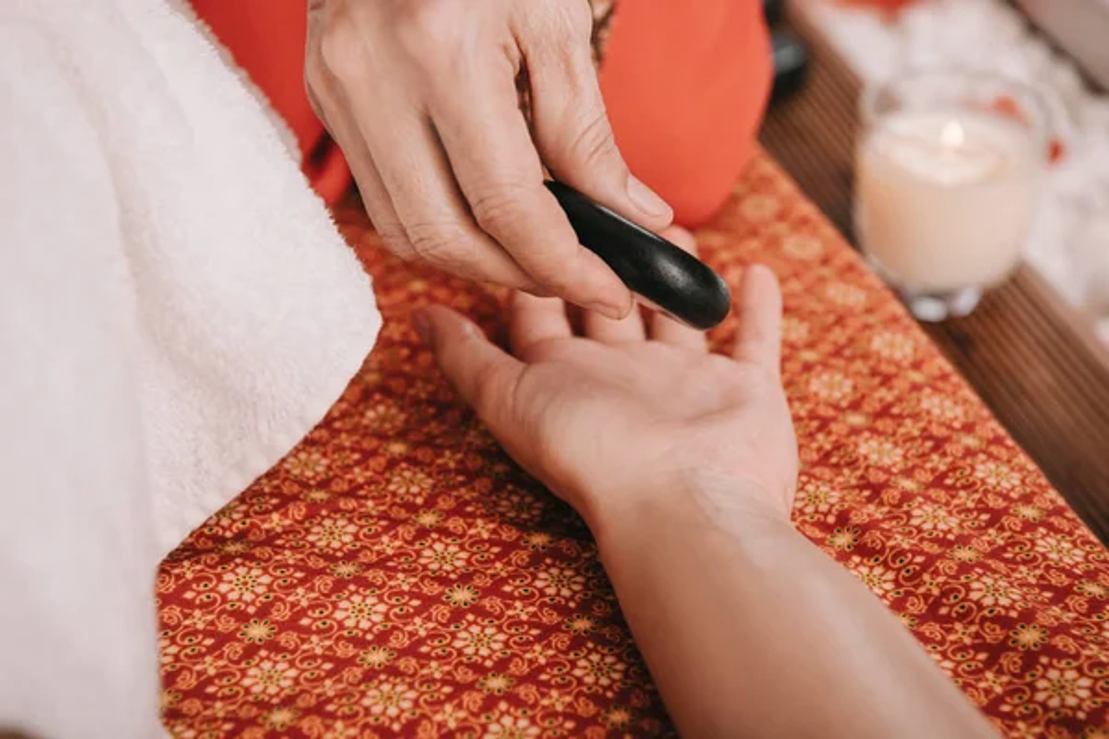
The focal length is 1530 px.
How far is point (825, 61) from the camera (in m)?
0.669
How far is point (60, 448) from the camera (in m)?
0.316
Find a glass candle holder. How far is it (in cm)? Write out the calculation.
Pixel: (947, 185)
Edges: (926, 320), (965, 72)
Apparent span = √((965 - 926)² + (320 - 72)²) = 251 px
Physical span ≈ 8.8 cm
Distance = focal length × physical span / apparent span = 1530 × 8.8 / 251 = 53.6 cm
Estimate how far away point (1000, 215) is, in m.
0.518
